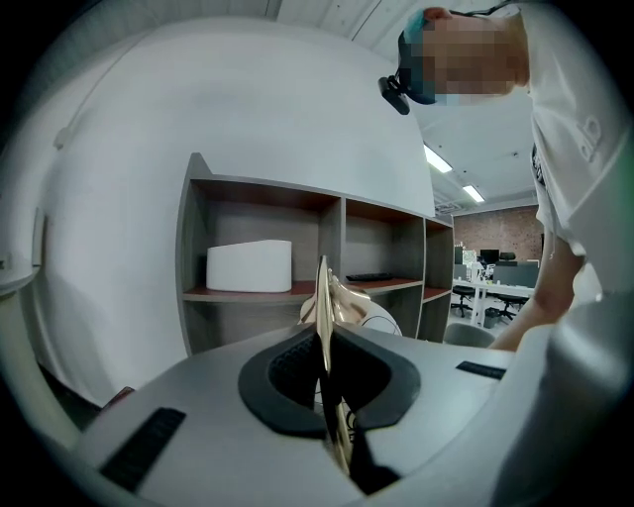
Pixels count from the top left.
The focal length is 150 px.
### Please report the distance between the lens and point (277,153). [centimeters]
~38.8 centimeters

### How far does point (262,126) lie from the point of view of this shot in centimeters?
~36.7 centimeters

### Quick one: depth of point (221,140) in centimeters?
~32.6 centimeters

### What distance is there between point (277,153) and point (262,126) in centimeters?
~11.7 centimeters

